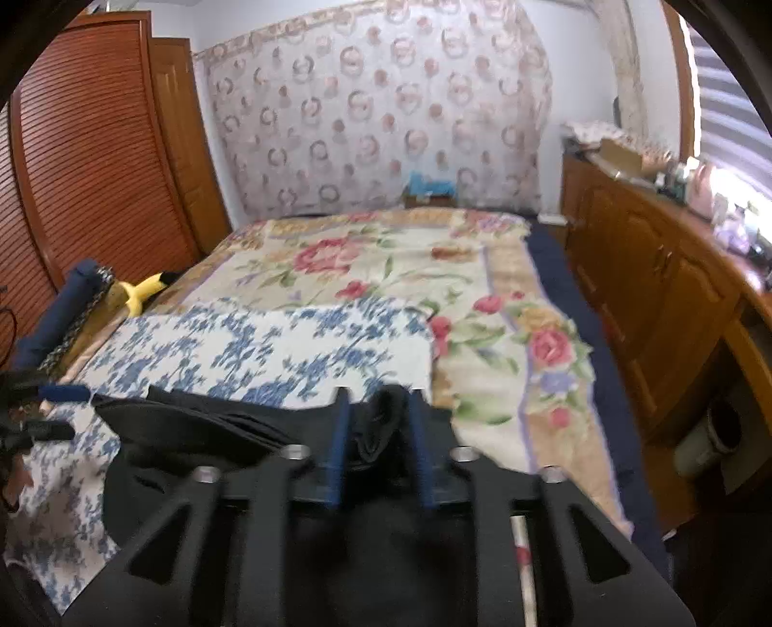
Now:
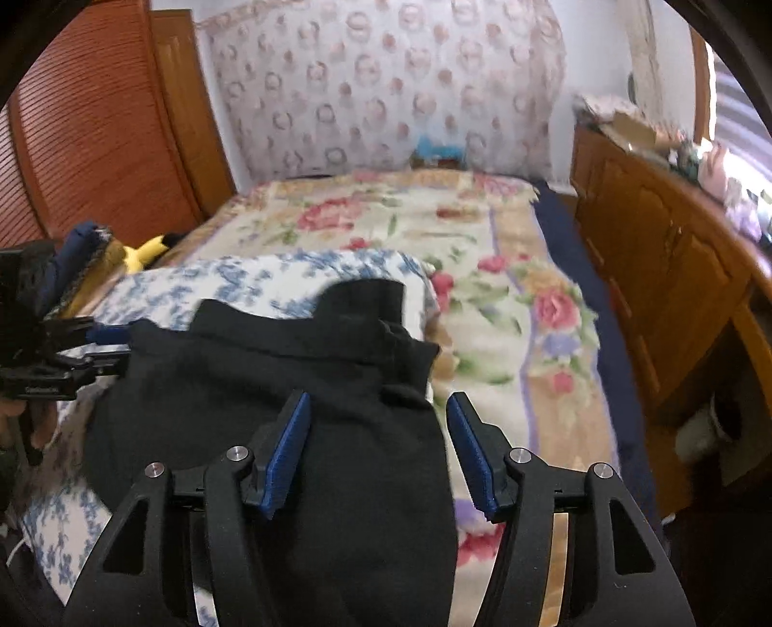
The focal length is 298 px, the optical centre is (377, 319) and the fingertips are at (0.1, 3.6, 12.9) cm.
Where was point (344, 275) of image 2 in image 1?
[352, 335]
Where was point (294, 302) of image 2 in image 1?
[306, 364]
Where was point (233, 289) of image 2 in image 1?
[243, 346]
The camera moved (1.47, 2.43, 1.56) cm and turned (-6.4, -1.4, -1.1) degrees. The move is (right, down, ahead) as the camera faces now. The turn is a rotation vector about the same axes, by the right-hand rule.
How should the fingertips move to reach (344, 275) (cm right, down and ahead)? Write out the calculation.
Same point in image 1: (352, 335)
Lens distortion: small
Without the rotation = (352, 335) rotated by (6.4, 1.4, 1.1) degrees = (359, 301)
Shift in y = 301 - 275 = 26 px
Pixels from centre = 301 - 319 = -18 px
Depth = (focal length × move down - pixels from centre × move ahead) / shift = (298 × 2.43 - (-18) × 1.56) / 26 = (724.14 - (-28.08)) / 26 = 752.22 / 26 = 28.9 cm
Right of the camera ≈ -3.3 cm
Down from the camera ≈ -4.4 cm
Offset = (right, down, depth) - fingertips = (-3.3, -4.4, 28.9) - (0.1, 3.6, 12.9) = (-3.4, -8.0, 16.0) cm
Between the fingers? no
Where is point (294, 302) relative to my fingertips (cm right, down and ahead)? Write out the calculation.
Same point in image 1: (306, 364)
Lens distortion: small
Without the rotation = (306, 364) rotated by (6.4, 1.4, 1.1) degrees = (314, 329)
Shift in y = 329 - 302 = 27 px
Pixels from centre = 329 - 319 = 10 px
Depth = (focal length × move down - pixels from centre × move ahead) / shift = (298 × 2.43 - 10 × 1.56) / 27 = (724.14 - 15.6) / 27 = 708.54 / 27 = 26.2 cm
Right of the camera ≈ -7.5 cm
Down from the camera ≈ -1.6 cm
Offset = (right, down, depth) - fingertips = (-7.5, -1.6, 26.2) - (0.1, 3.6, 12.9) = (-7.6, -5.2, 13.3) cm
Between the fingers? no
